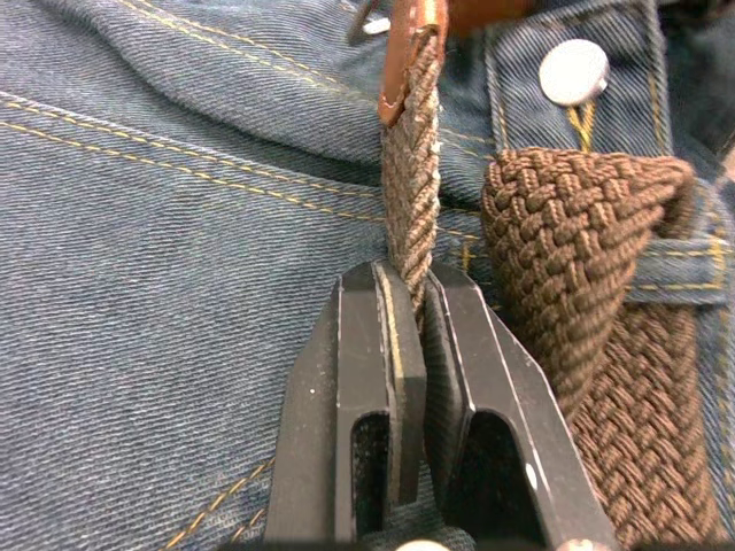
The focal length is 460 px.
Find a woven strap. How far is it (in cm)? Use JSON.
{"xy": [570, 217], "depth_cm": 7.8}
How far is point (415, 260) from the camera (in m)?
0.075
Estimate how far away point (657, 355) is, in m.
0.086
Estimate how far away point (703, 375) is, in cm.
9.2
